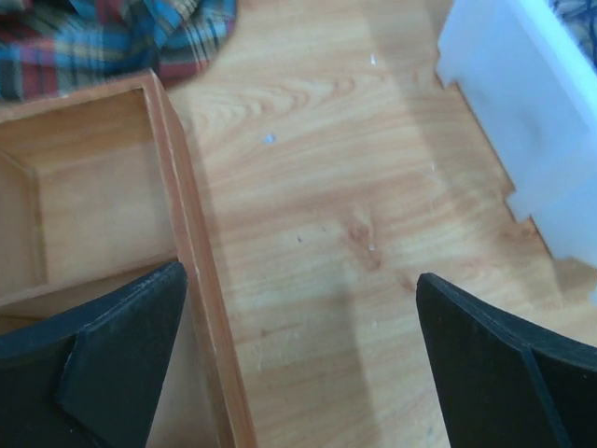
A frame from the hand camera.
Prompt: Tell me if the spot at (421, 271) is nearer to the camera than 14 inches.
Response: Yes.

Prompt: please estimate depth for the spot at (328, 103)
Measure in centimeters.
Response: About 24.0 centimeters.

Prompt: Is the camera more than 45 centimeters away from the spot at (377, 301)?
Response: No.

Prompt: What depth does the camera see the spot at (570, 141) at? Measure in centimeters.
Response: About 16.5 centimeters.

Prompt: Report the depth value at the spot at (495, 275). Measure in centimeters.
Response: About 20.6 centimeters.

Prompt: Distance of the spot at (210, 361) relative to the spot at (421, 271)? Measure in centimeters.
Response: About 11.5 centimeters.

